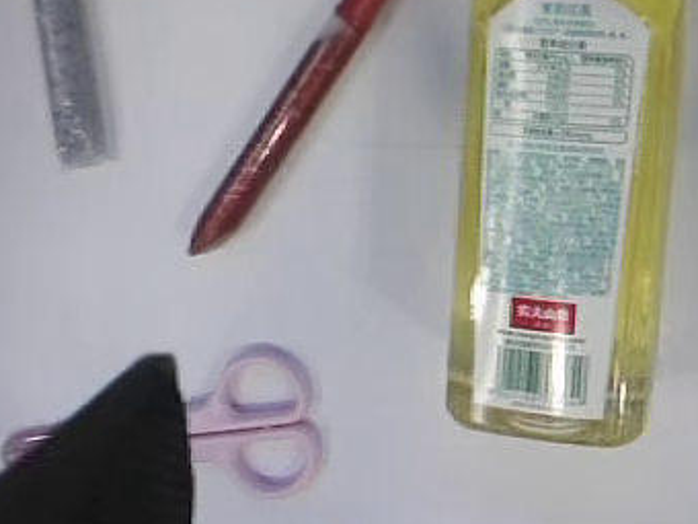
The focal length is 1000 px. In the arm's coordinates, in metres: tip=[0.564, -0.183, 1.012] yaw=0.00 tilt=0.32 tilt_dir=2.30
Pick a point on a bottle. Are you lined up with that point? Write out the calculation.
Bottle: at (573, 83)
Where the gripper would land: (563, 156)
Error right in the picture ≈ 0.003 m
Error up in the picture ≈ 0.020 m
Picture right, in the arm's axes = (cos(yaw), sin(yaw)) = (cos(0.00), sin(0.00)) = (1.000, 0.000)
Picture up, in the arm's axes = (-sin(yaw), cos(yaw)) = (0.000, 1.000)
Move = error right × picture right + error up × picture up = 0.003 × (1.000, 0.000) + 0.020 × (0.000, 1.000) = (0.003, 0.020) m
Goal = tip + move = (0.564, -0.183) + (0.003, 0.020) = (0.567, -0.163) m
Length of the move = √(0.003² + 0.020²) = 0.02022 m
Lined up (within 0.02 m)? 0.02022 ≥ 0.02, so no
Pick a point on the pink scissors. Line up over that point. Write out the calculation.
Pink scissors: at (233, 430)
Where the gripper would land: (563, 156)
Error right in the picture ≈ -0.122 m
Error up in the picture ≈ -0.114 m
Picture right, in the arm's axes = (cos(yaw), sin(yaw)) = (cos(0.00), sin(0.00)) = (1.000, 0.000)
Picture up, in the arm's axes = (-sin(yaw), cos(yaw)) = (0.000, 1.000)
Move = error right × picture right + error up × picture up = -0.122 × (1.000, 0.000) + (-0.114) × (0.000, 1.000) = (-0.122, -0.114) m
Goal = tip + move = (0.564, -0.183) + (-0.122, -0.114) = (0.442, -0.297) m
Length of the move = √((-0.122)² + (-0.114)²) = 0.167 m
Lined up already (within 0.02 m)? 0.167 ≥ 0.02, so no
